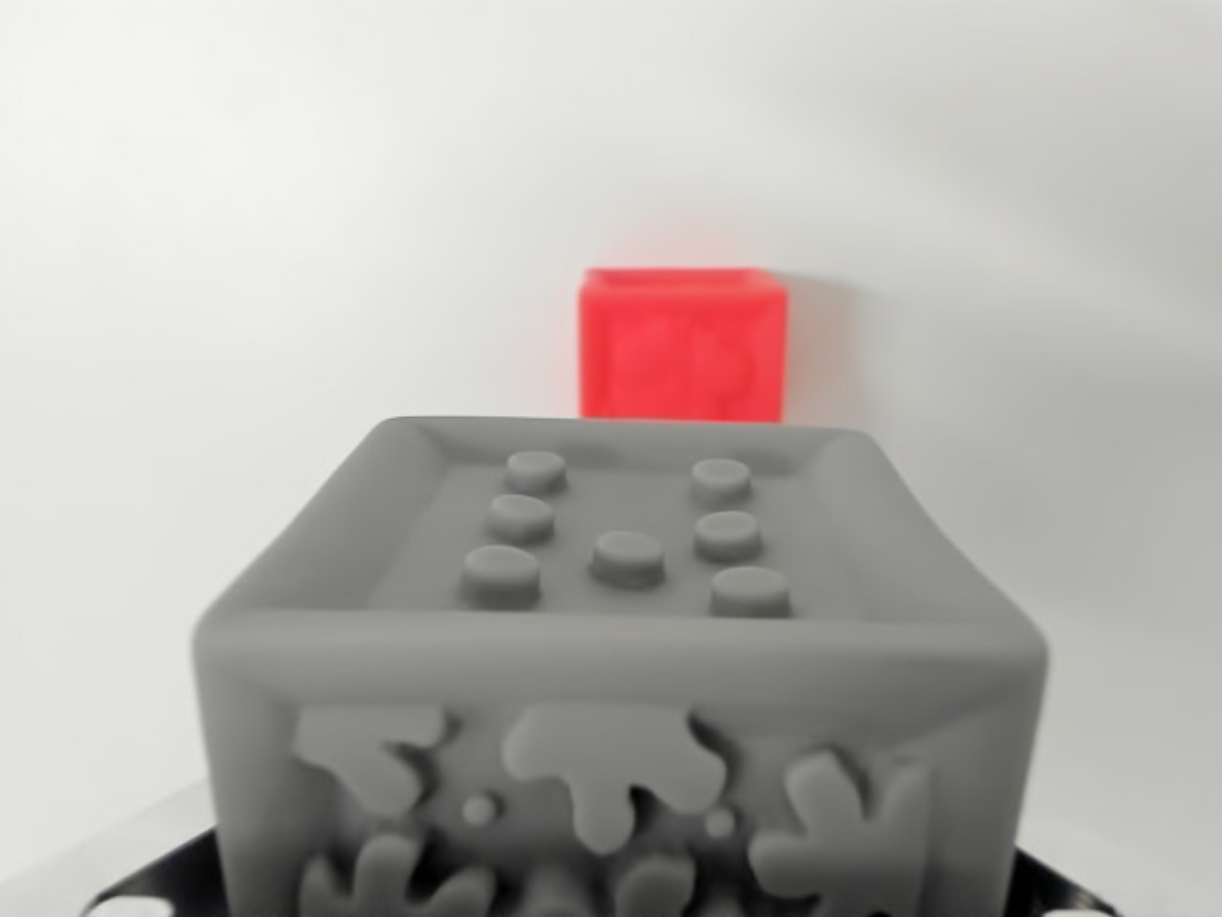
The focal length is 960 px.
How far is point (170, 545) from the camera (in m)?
0.323
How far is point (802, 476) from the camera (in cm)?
10.2
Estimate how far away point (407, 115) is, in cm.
28.5
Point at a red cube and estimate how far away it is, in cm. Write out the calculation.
Location: (680, 344)
Endpoints: (581, 345), (783, 345)
Span in pixels = 783 - 581 = 202 px
Real span ≈ 5.3 cm
Depth = focal length · real span / span in pixels = 960 · 5.3 / 202 = 25.2 cm
